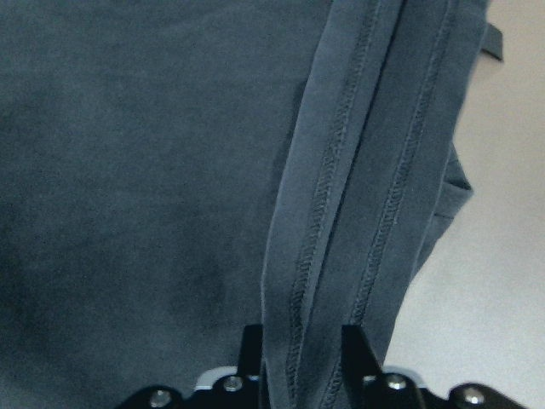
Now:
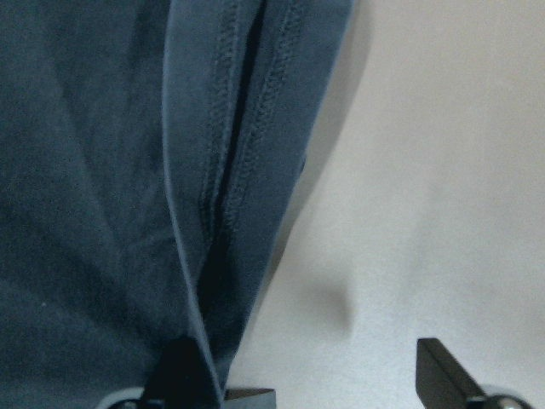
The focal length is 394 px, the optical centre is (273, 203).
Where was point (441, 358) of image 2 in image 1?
on the gripper
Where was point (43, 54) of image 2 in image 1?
out of view
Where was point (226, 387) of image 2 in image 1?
out of view
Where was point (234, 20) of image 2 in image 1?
out of view
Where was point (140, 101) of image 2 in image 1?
out of view
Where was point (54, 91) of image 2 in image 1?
out of view
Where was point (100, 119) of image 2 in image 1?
out of view
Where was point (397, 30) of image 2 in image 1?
out of view
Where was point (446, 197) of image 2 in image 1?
out of view
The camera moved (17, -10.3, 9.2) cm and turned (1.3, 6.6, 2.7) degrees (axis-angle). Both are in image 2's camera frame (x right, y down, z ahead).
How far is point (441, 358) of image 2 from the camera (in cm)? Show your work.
In image 1: it moves with the camera, so can't triangulate
Depth by eye: about 12.8 cm
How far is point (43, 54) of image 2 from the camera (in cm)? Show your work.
In image 1: out of view, so can't triangulate
Depth by eye: about 17.2 cm
